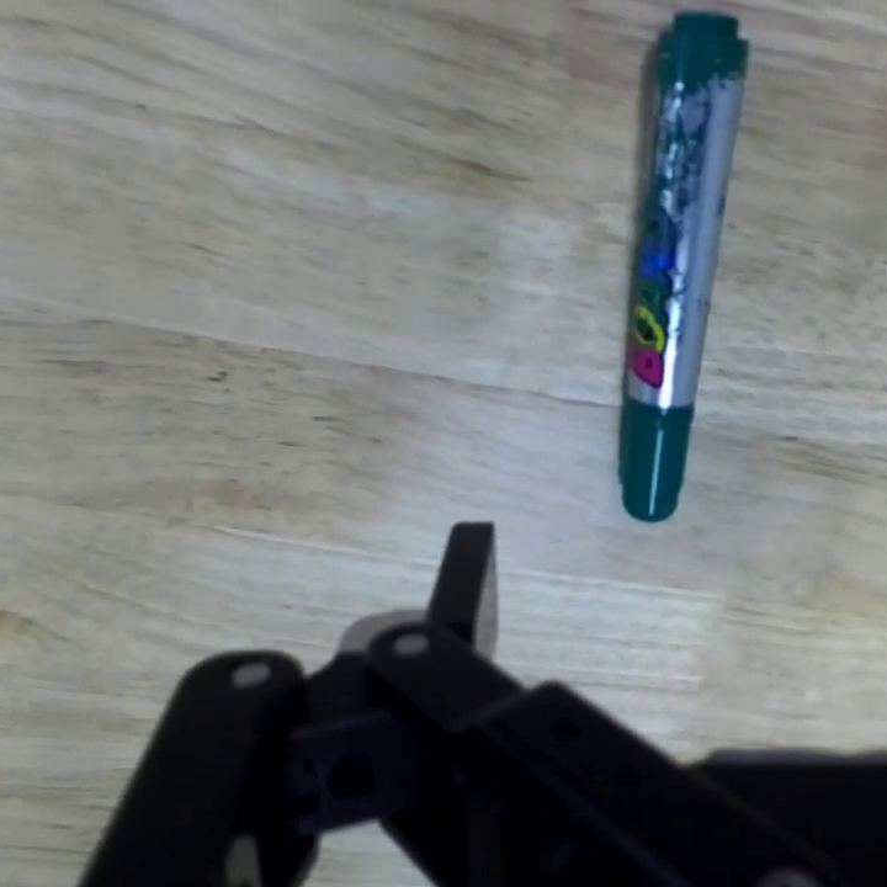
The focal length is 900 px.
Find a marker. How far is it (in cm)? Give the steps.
Position in the image: (681, 248)
Edges: (631, 260), (714, 271)
Size in the image = sqrt((714 - 631)^2 + (271 - 260)^2) = 84 px
Physical size: about 1.9 cm
Distance from the camera = focal length * physical size / size in the image = 900 * 1.9 / 84 = 20.4 cm
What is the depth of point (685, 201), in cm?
20.1
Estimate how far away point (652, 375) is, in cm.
21.8
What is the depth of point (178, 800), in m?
0.09
